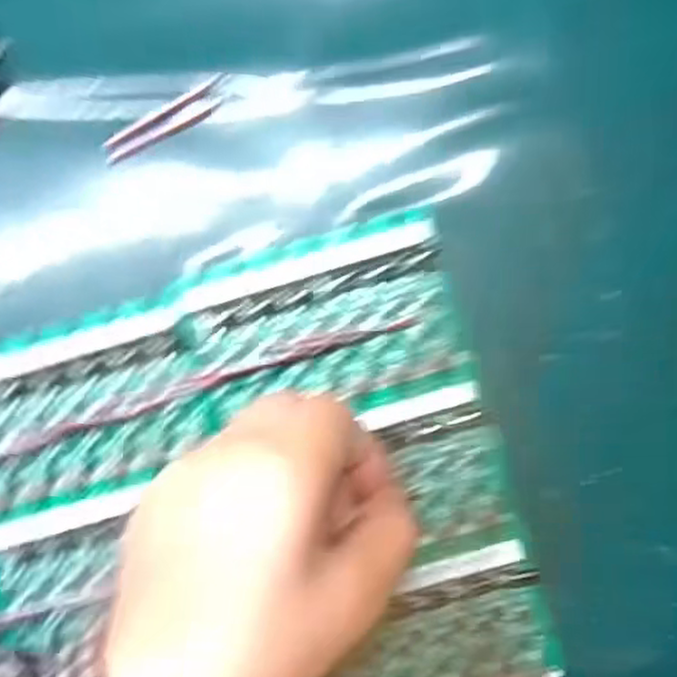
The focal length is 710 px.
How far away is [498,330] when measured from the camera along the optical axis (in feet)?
0.915

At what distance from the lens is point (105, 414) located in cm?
27.5

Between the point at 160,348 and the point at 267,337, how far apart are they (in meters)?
0.042

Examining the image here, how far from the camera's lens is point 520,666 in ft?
0.855

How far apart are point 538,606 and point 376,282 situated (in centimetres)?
14.0

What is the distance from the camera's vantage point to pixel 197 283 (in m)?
0.279

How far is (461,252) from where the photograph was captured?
27.9 cm

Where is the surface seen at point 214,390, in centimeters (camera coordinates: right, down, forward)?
(-4.9, 2.1, 27.6)

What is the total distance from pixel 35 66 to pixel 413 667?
596mm

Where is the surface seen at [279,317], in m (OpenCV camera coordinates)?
(-0.023, -0.007, 0.278)

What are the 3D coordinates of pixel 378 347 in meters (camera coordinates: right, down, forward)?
(0.015, 0.004, 0.279)

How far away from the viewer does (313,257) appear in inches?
10.98

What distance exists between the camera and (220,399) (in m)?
0.275

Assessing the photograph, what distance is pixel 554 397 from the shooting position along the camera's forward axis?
10.93 inches

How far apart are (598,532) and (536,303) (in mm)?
93

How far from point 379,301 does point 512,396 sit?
6.4cm

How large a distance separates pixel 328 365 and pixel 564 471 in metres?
0.101

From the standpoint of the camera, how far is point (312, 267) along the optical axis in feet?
0.913
